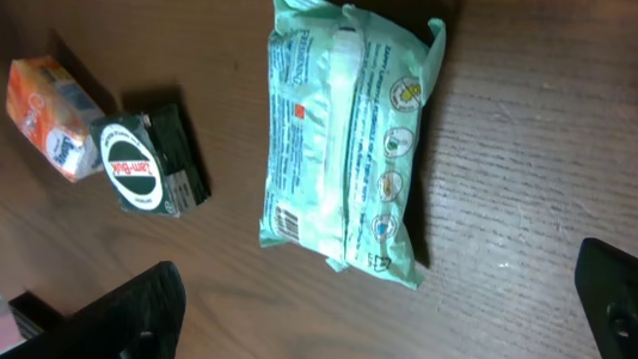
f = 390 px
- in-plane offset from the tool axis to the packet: 0.3 in to the left; 0.4 in up
